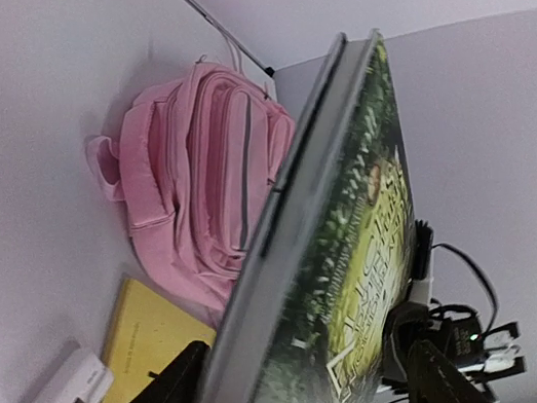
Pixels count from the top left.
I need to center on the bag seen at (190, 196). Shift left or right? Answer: left
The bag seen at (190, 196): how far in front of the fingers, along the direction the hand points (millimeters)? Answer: 253 millimeters
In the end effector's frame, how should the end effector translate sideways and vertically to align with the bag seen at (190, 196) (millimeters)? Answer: left: 134 millimeters, then down: 83 millimeters
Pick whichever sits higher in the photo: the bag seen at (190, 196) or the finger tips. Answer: the bag seen at (190, 196)
